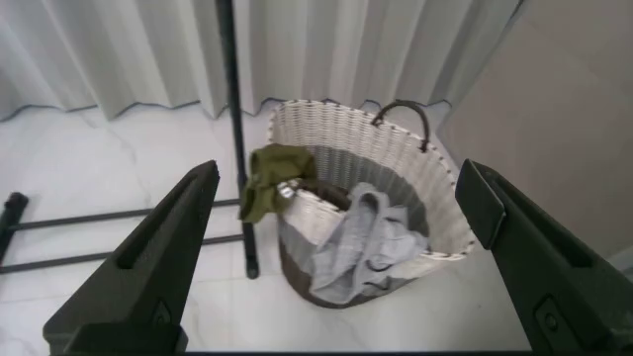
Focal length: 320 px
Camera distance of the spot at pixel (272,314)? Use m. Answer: 0.896 metres
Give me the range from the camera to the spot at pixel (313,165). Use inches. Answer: 24.7 inches
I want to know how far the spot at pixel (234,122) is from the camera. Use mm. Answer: 724 millimetres
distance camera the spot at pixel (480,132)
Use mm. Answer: 1245 millimetres
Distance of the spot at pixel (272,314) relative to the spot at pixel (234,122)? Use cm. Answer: 54.5 centimetres
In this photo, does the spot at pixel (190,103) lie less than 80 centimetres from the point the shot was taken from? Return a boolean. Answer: False
